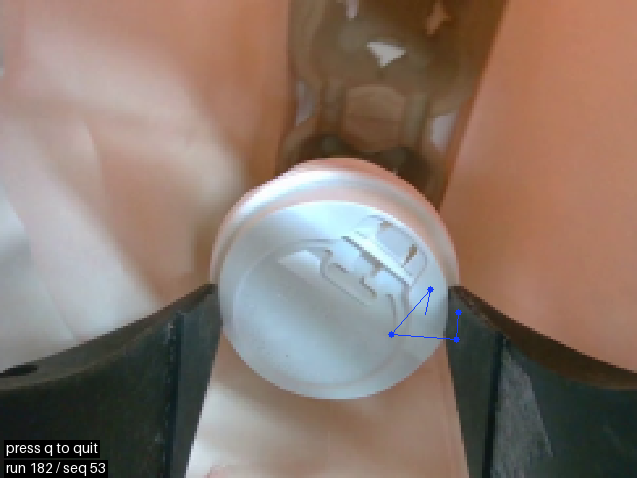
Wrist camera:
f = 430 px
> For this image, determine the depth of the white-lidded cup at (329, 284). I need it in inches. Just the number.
5.5
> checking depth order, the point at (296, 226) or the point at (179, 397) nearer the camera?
point at (179, 397)
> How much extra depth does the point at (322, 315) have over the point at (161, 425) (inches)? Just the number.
1.7
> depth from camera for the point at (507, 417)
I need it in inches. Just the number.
3.4
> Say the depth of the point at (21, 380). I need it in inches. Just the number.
2.7
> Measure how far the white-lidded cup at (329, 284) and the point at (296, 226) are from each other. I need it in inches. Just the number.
0.9
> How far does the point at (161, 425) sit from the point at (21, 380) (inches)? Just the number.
1.6
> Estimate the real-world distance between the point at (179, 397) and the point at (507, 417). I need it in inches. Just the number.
3.1
